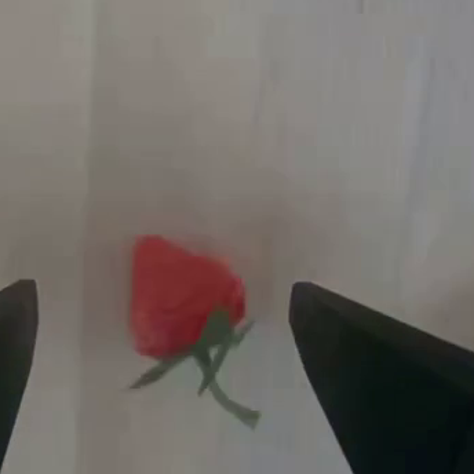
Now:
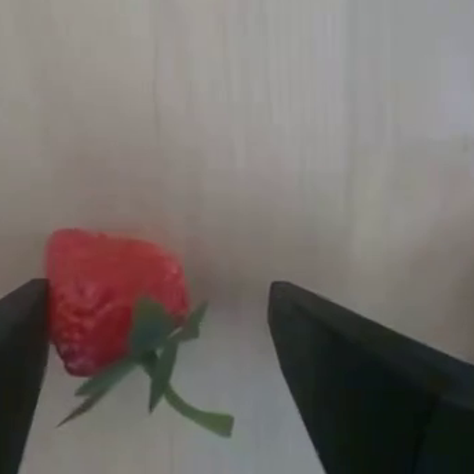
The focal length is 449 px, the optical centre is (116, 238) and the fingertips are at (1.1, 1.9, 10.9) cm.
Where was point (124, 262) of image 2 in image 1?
[195, 271]
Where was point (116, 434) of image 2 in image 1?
[169, 409]
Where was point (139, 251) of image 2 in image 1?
[209, 264]
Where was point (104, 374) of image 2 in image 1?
[167, 358]
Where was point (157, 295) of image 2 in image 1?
[220, 302]
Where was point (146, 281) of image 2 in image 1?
[212, 290]
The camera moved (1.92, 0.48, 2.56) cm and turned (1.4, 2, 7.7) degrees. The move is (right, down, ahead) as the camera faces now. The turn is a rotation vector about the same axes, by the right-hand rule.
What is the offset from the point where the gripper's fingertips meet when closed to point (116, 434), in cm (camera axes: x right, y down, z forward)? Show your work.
In image 1: (169, 409)
Lens distortion: small
With the camera's turn undone = (169, 409) rotated by (-1.4, -2, -7.7) degrees = (177, 413)
Parallax in x = 177 - 116 = 61 px
Pixels from centre = 177 - 116 = 61 px
Depth = (focal length × move right - pixels from centre × move ahead) / parallax = (449 × 1.92 - 61 × 2.56) / 61 = (862.08 - 156.16) / 61 = 705.92 / 61 = 11.6 cm
Right of the camera = (x - centre x) × depth / focal length = (116 - 116) × 11.6 / 449 = 0.0 cm
Down from the camera = (y - centre y) × depth / focal length = (434 - 238) × 11.6 / 449 = 5.1 cm
Offset = (right, down, depth) - fingertips = (0.0, 5.1, 11.6) - (1.1, 1.9, 10.9) = (-1.1, 3.2, 0.7) cm
Between the fingers? no
